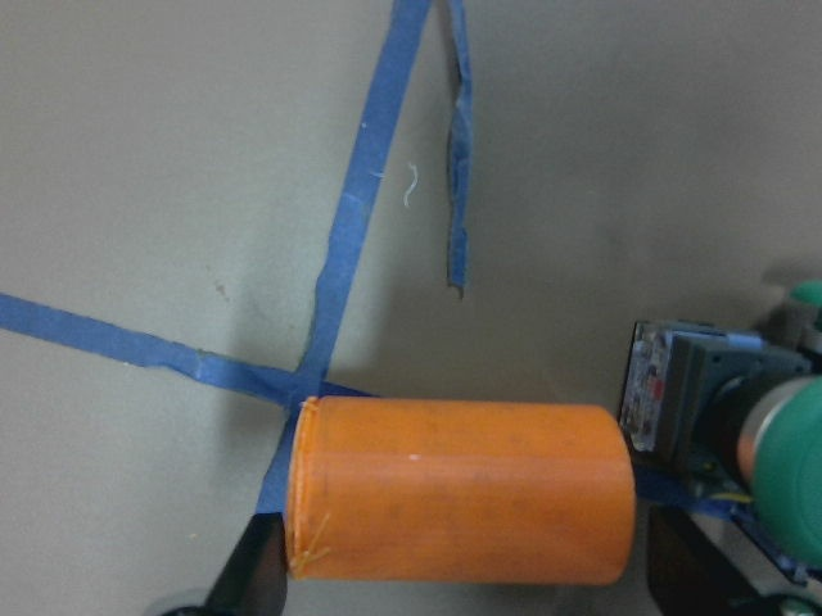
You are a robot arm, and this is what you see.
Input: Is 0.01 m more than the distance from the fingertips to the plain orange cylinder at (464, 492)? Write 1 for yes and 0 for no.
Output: 0
